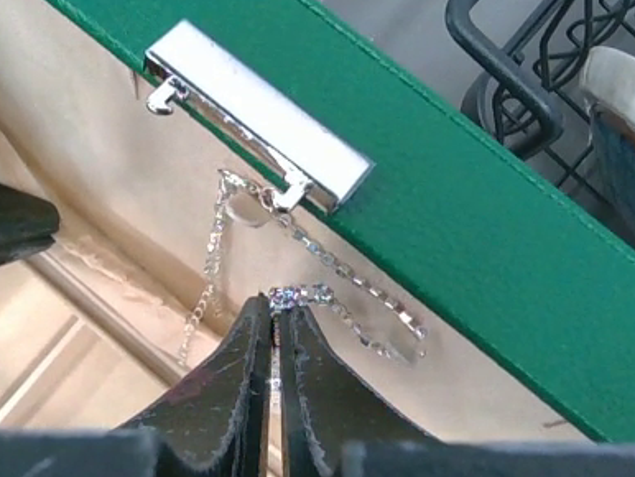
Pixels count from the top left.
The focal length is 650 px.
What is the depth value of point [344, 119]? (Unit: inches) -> ~4.2 inches
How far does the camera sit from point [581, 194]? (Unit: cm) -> ~31.6 centimetres
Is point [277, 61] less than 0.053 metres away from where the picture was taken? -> Nope
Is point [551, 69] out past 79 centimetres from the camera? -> Nope
